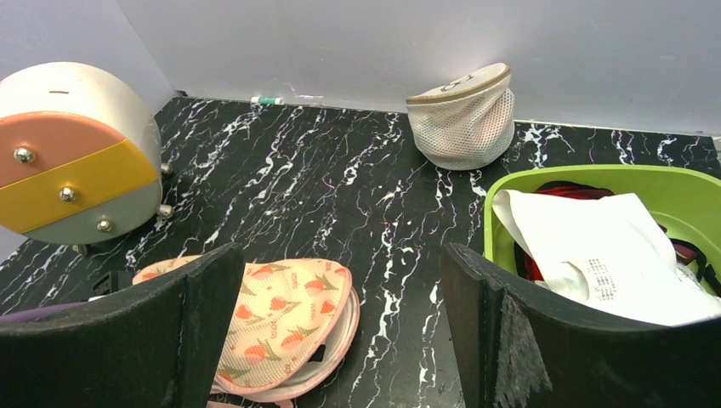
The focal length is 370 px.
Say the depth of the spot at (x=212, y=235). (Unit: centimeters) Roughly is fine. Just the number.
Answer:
61
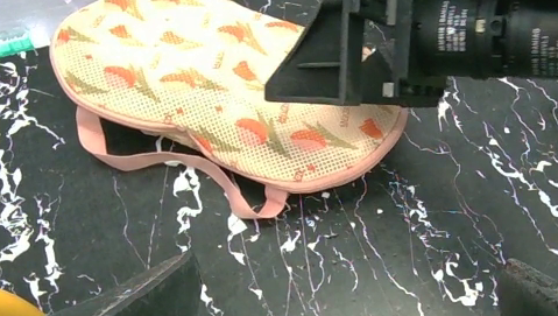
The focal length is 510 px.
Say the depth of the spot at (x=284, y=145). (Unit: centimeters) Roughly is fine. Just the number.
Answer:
41
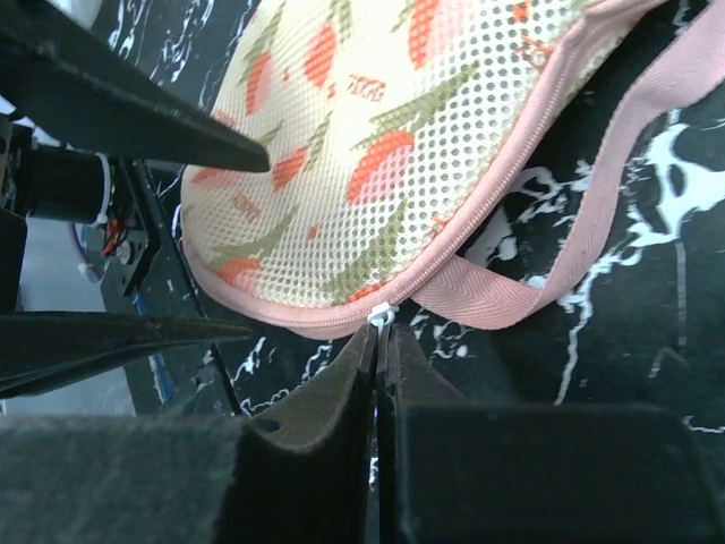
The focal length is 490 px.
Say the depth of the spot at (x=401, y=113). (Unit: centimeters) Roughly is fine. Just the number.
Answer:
17
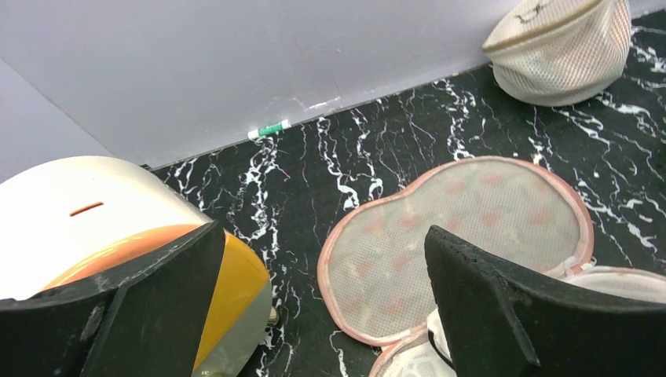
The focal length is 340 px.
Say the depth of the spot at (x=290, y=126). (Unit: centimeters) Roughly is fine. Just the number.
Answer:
61
